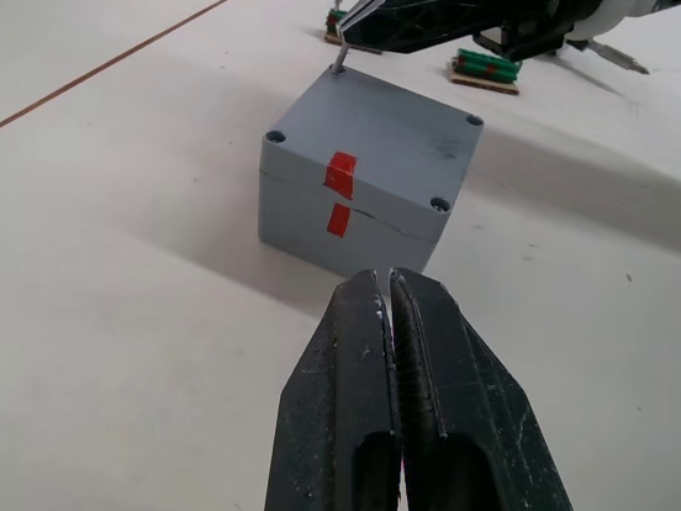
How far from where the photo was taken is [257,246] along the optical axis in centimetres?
21.6

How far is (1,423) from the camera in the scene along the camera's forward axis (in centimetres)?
15.3

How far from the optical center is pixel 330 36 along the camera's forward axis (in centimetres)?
34.0

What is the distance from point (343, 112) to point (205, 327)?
102 millimetres

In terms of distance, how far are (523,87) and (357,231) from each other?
24.3 centimetres

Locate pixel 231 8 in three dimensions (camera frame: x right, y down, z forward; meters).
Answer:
(-0.080, -0.181, 0.348)

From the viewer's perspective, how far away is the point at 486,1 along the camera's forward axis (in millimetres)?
201

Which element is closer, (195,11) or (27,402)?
(27,402)

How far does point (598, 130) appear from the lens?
34.1 cm

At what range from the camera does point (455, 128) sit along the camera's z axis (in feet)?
0.68

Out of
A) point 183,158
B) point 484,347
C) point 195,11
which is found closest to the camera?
point 484,347

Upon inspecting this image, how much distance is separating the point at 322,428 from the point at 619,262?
9.71 inches

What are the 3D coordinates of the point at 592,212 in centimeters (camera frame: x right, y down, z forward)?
(14.5, -2.5, 27.8)

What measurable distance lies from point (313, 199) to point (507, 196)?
13.3 centimetres

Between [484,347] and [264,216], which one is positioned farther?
[264,216]

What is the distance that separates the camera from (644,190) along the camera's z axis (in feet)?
1.00

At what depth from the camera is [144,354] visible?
17.5cm

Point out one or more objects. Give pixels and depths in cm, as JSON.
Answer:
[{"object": "thin metal screw", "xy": [341, 59], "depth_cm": 21.7}, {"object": "lid", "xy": [378, 133], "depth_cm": 19.5}]
